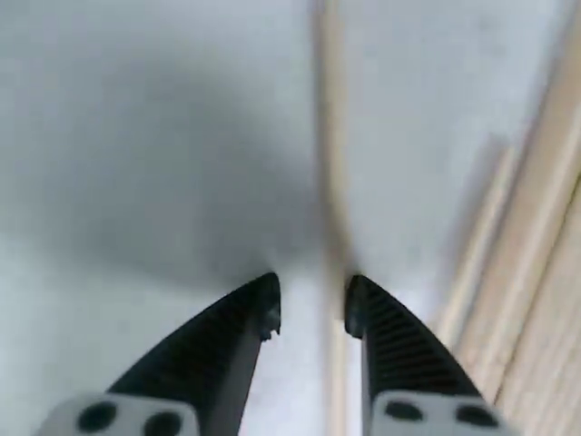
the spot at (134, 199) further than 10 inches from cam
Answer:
No
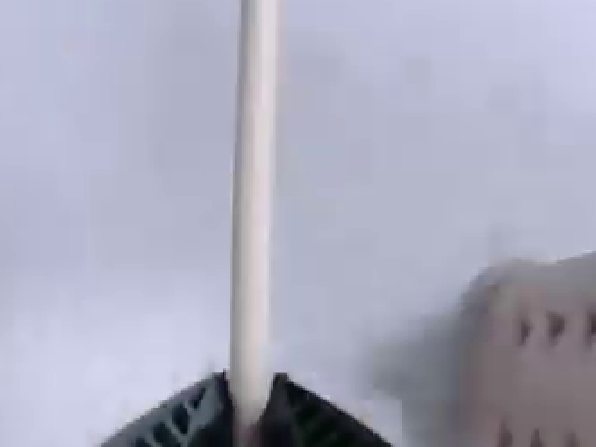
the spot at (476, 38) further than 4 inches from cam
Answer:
Yes
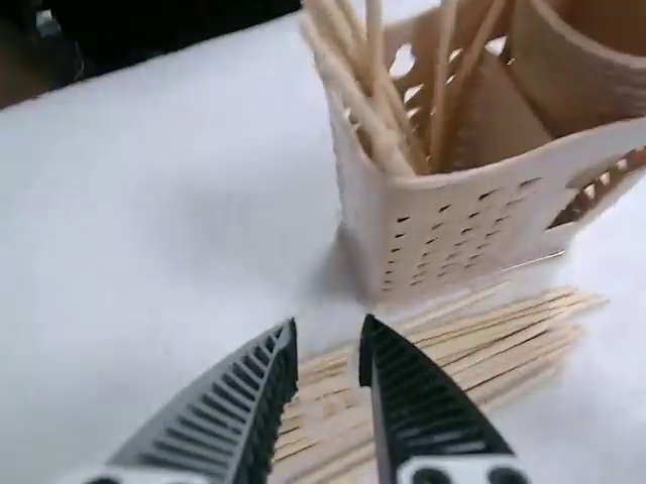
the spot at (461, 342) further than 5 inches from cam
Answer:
Yes
